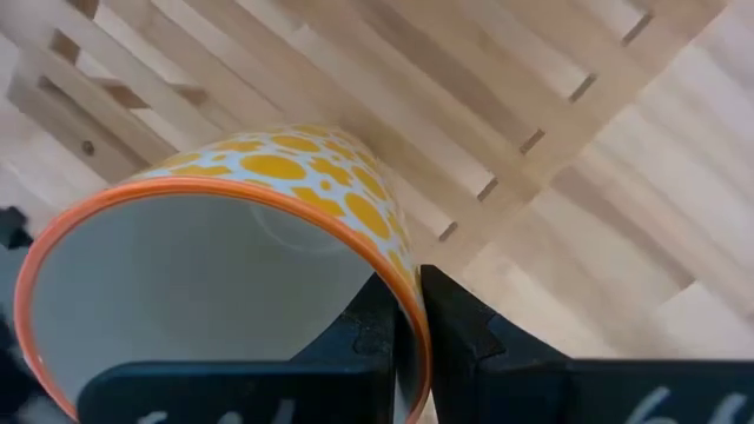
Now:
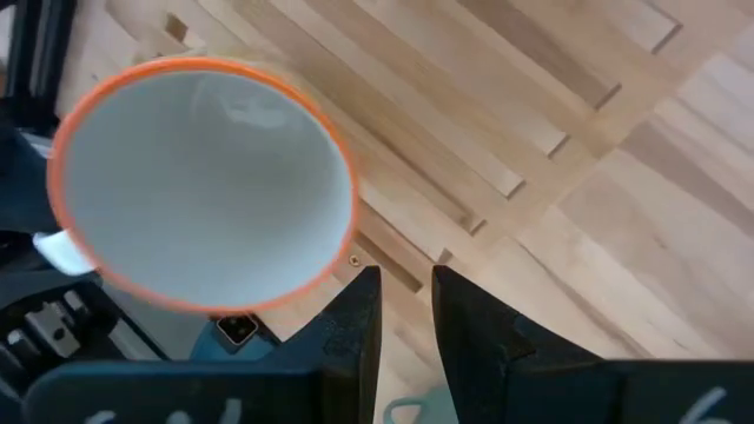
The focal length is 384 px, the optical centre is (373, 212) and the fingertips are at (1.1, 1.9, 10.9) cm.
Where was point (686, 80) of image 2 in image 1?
[602, 129]
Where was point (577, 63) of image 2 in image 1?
[503, 107]
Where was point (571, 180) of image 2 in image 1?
[503, 225]
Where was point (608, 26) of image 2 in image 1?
[529, 74]
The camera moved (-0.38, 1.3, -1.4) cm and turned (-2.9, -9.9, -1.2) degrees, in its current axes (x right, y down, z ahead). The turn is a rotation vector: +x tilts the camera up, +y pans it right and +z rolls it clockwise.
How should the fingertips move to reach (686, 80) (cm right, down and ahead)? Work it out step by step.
In image 1: (602, 129)
Lens distortion: small, but there's too little parallax to triangulate reliably
Estimated depth ≈ 15.0 cm
Right of the camera ≈ 12.4 cm
Down from the camera ≈ -5.2 cm
From the fingertips = (right, down, depth) - fingertips = (12.4, -5.2, 15.0) - (1.1, 1.9, 10.9) = (11.3, -7.1, 4.1) cm
Would the fingertips close on that exact spot? no
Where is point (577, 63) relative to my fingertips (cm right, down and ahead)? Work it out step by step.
In image 1: (503, 107)
Lens distortion: small, but there's too little parallax to triangulate reliably
Estimated depth ≈ 16.3 cm
Right of the camera ≈ 8.8 cm
Down from the camera ≈ -6.4 cm
From the fingertips = (right, down, depth) - fingertips = (8.8, -6.4, 16.3) - (1.1, 1.9, 10.9) = (7.7, -8.3, 5.4) cm
Would the fingertips close on that exact spot? no
